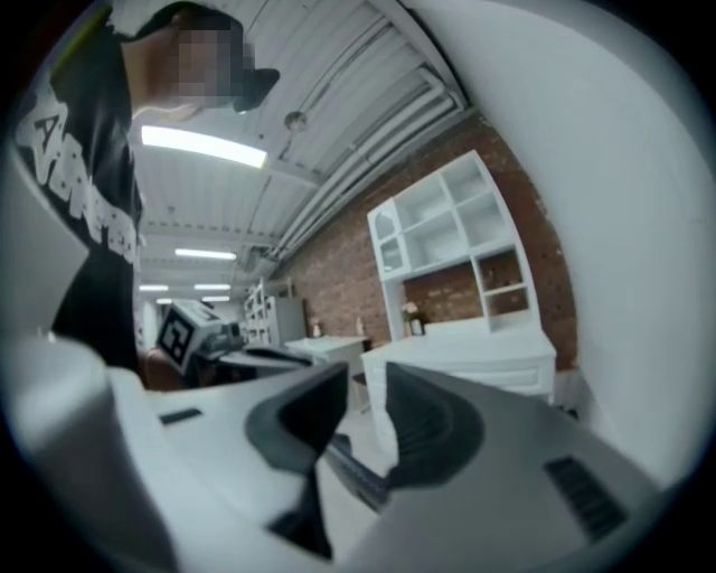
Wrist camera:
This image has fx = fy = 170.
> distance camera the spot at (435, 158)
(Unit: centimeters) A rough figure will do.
131
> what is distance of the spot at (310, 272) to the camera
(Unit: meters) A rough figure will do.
2.92
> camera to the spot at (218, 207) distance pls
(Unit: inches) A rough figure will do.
79
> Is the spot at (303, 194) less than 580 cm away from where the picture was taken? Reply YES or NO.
YES
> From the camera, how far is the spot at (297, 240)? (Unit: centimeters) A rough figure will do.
289
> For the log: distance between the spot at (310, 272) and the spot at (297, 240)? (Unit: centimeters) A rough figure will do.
65
